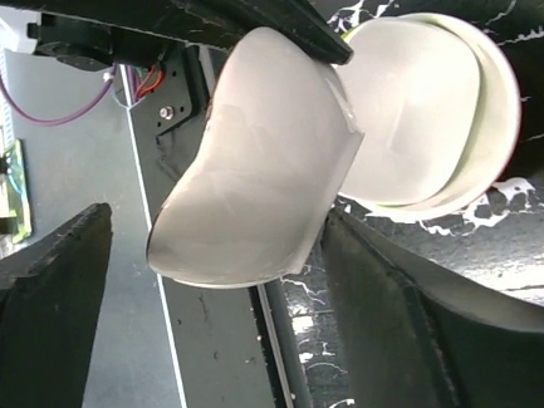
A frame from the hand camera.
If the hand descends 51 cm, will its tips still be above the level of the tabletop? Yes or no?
no
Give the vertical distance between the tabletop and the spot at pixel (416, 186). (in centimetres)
about 6.3 cm
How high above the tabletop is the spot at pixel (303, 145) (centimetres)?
about 21.9 cm
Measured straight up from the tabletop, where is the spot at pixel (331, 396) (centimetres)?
about 0.0 cm
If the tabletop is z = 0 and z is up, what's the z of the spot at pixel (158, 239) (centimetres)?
about 24.7 cm
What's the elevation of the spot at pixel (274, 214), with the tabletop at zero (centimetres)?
about 22.4 cm
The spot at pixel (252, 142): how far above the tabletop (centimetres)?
about 23.2 cm
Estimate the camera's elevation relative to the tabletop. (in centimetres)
about 32.8 cm
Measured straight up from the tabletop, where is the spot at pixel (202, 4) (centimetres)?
about 23.5 cm
